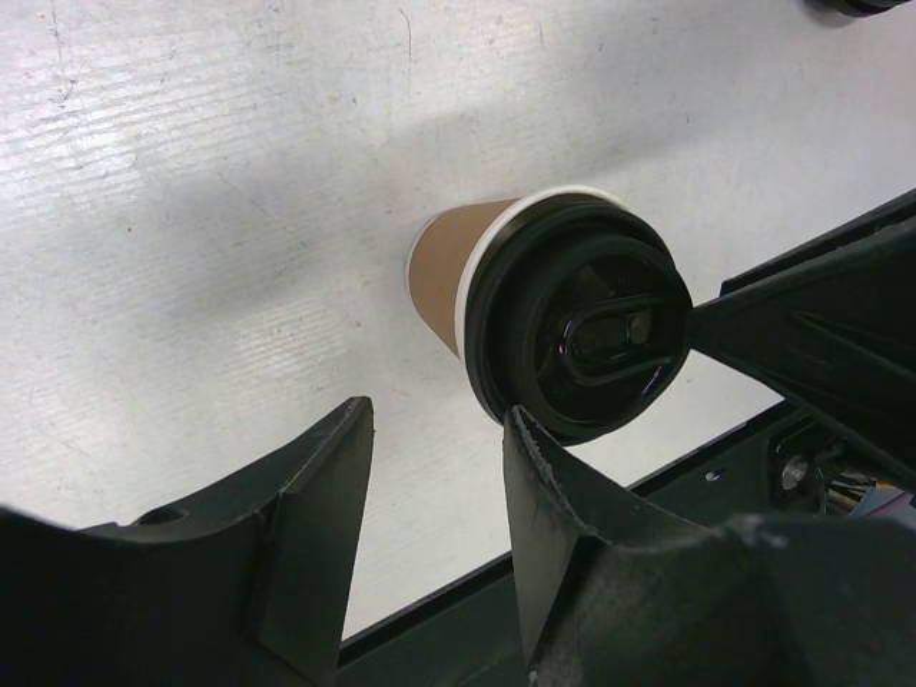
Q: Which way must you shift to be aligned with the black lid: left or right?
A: right
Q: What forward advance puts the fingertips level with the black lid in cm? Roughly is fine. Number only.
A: 5
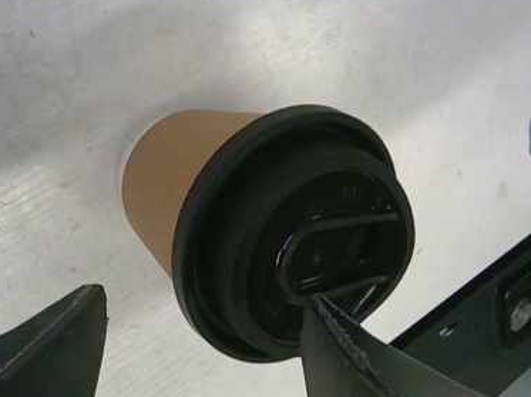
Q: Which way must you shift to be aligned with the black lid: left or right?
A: right
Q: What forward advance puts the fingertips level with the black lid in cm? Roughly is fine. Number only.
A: 3
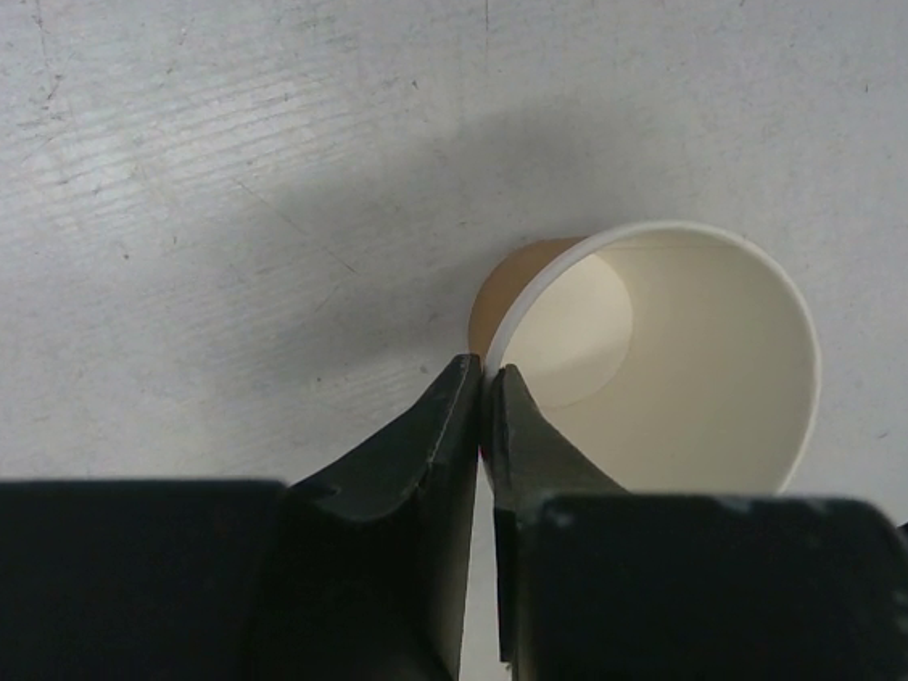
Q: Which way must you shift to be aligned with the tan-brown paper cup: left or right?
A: right
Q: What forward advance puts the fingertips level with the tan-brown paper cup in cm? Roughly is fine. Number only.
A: 4
